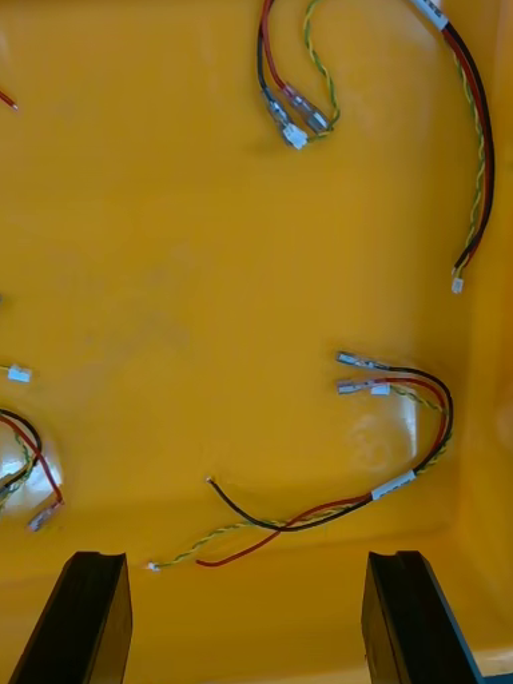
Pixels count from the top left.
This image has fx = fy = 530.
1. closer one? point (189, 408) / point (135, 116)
That would be point (135, 116).
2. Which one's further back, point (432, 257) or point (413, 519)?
Point (413, 519) lies farther out.
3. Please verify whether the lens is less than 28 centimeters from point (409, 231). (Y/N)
Y
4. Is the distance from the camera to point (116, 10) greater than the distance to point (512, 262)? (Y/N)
N
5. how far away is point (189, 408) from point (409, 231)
12.3 centimeters or so.
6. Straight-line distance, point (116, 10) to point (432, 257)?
Around 15.4 centimeters, point to point.
